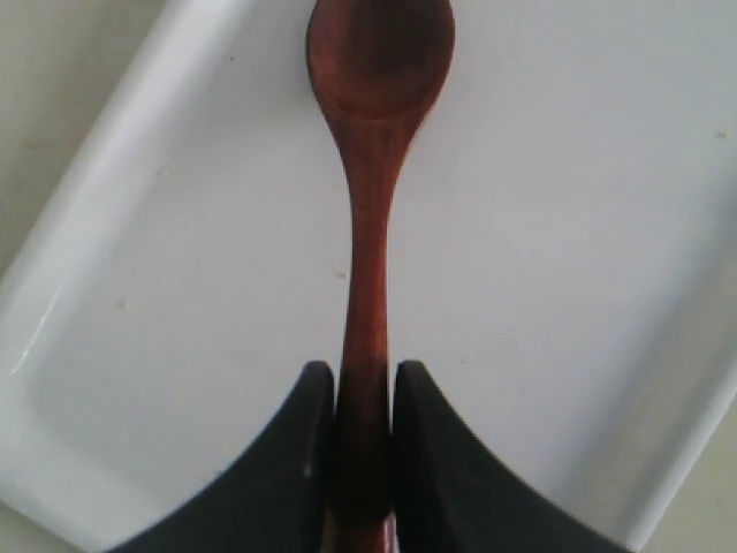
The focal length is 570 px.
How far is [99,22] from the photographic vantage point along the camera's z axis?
0.17 meters

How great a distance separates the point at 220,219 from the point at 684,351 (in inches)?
5.63

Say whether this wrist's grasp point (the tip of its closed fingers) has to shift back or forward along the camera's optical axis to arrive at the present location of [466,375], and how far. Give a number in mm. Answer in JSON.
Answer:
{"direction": "forward", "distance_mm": 49}

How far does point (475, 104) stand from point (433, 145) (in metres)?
0.02

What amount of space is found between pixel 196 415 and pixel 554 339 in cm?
10.9

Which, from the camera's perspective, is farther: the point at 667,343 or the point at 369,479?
the point at 667,343

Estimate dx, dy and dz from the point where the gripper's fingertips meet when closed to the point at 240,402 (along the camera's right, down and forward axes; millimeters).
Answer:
(-37, 13, 50)

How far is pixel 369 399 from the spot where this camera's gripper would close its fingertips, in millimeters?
25

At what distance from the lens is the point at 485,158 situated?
6.69 inches

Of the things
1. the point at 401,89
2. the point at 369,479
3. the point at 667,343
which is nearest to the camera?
the point at 369,479

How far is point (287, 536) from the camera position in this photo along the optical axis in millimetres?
61

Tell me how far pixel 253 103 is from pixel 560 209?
0.318 feet

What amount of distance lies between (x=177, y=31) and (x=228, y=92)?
0.02 metres

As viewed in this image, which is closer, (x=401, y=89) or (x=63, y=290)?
(x=401, y=89)

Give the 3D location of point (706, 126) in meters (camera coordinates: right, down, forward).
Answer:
(0.100, -0.037, 0.169)

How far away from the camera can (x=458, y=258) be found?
17.0cm

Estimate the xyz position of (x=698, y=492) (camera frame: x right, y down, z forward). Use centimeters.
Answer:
(9.8, 7.1, 17.0)

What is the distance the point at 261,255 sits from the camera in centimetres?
17.0

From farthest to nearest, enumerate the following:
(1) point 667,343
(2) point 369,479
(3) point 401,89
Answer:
(1) point 667,343 > (3) point 401,89 > (2) point 369,479

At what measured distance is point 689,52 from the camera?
169 millimetres

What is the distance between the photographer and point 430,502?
0.238 feet

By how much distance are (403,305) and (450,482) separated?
3.77 inches

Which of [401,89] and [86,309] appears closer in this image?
[401,89]

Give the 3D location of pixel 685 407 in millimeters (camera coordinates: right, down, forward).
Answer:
(93, 45, 167)

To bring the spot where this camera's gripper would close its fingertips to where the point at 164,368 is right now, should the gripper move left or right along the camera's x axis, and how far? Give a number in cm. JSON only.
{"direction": "left", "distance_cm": 6.0}

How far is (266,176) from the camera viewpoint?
171mm

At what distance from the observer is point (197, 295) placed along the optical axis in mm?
170
